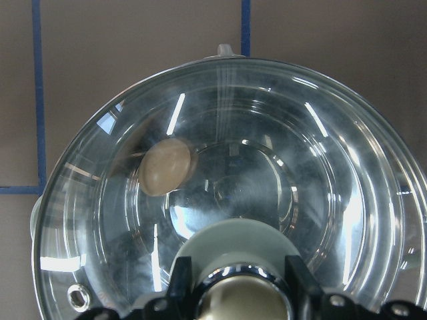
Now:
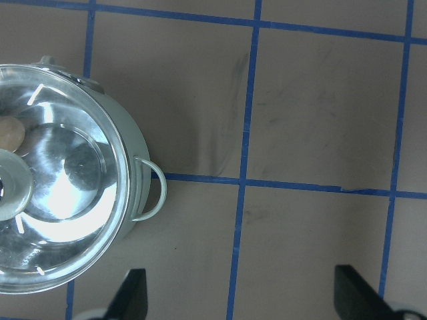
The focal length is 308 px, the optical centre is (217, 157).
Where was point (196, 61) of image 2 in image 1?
[394, 29]
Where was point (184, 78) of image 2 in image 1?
[379, 54]
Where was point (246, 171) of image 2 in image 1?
out of view
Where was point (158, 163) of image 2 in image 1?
hidden
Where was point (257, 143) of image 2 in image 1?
out of view
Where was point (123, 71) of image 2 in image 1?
[293, 54]
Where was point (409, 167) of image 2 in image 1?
out of view
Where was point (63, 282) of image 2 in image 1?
out of view
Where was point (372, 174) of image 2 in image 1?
out of view
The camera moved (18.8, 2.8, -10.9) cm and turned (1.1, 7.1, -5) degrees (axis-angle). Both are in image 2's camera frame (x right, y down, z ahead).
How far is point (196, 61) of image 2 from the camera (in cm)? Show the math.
Match in image 1: (394, 29)
Lens distortion: small
Without the rotation = (394, 29) rotated by (-1.1, -7.1, 5) degrees = (355, 57)
Parallax in x = 355 − 196 = 159 px
Pixels from centre = 355 − 217 = 138 px
Depth = (focal length × move right − pixels from centre × move ahead) ÷ parallax = (308 × 18.8 − 138 × (-10.9)) ÷ 159 = (5790.4 − (-1504.2)) ÷ 159 = 7294.6 ÷ 159 = 45.9 cm
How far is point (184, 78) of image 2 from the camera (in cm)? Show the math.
Match in image 1: (379, 54)
Lens distortion: small
Without the rotation = (379, 54) rotated by (-1.1, -7.1, 5) degrees = (340, 78)
Parallax in x = 340 − 184 = 156 px
Pixels from centre = 340 − 217 = 123 px
Depth = (focal length × move right − pixels from centre × move ahead) ÷ parallax = (308 × 18.8 − 123 × (-10.9)) ÷ 156 = (5790.4 − (-1340.7)) ÷ 156 = 7131.1 ÷ 156 = 45.7 cm
